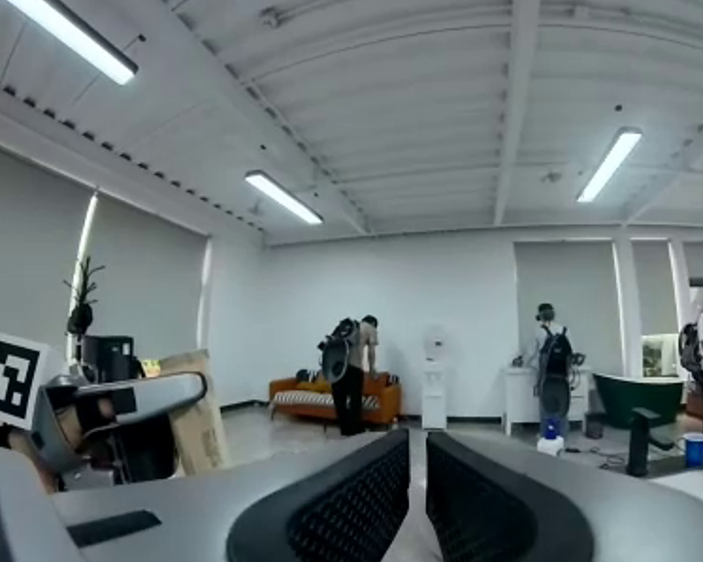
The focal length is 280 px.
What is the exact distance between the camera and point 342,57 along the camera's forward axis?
1630mm

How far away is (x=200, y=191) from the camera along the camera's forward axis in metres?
3.584

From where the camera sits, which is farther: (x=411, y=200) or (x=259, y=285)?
(x=259, y=285)

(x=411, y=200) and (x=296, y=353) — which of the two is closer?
(x=411, y=200)

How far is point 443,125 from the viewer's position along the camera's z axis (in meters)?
2.131

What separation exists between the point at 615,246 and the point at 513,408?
9.010ft

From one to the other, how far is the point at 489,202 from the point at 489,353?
6.502ft

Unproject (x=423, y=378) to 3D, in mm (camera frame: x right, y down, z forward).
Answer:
(854, 1207, 3326)

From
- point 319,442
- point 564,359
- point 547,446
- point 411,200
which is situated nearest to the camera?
point 547,446

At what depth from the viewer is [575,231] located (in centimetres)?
318.5

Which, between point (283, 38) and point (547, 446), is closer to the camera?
point (547, 446)

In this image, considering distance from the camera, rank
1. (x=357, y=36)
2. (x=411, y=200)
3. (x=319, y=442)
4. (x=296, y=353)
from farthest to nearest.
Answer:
(x=296, y=353) > (x=411, y=200) > (x=319, y=442) > (x=357, y=36)

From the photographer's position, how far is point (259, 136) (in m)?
2.251

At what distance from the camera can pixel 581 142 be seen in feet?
6.241

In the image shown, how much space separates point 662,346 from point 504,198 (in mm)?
3196

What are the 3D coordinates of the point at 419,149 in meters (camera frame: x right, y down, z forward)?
(0.595, -1.239, 2.497)

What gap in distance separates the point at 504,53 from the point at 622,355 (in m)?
3.855

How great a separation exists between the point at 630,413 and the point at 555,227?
2.637 m

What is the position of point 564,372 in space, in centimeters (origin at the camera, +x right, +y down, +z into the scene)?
(209.0, 93.0, 225.4)

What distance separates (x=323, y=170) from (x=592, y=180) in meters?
2.658

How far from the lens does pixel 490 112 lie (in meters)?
1.874

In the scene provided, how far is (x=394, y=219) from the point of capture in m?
4.029

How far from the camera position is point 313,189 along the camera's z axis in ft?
10.199
